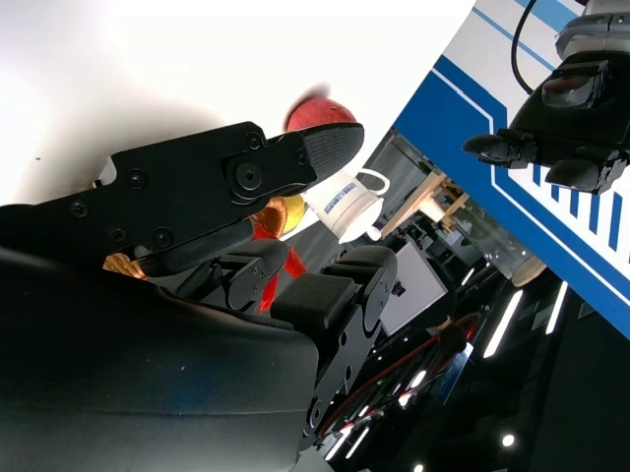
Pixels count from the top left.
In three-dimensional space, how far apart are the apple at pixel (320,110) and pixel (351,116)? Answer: 4.1 centimetres
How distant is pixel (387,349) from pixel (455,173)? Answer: 409.0 centimetres
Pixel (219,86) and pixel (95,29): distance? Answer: 10.5 centimetres
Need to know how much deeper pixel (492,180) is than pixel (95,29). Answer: 97.0 centimetres
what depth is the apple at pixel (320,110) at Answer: 40.1 centimetres
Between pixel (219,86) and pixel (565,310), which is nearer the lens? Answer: Pixel (219,86)
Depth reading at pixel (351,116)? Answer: 42.3 centimetres
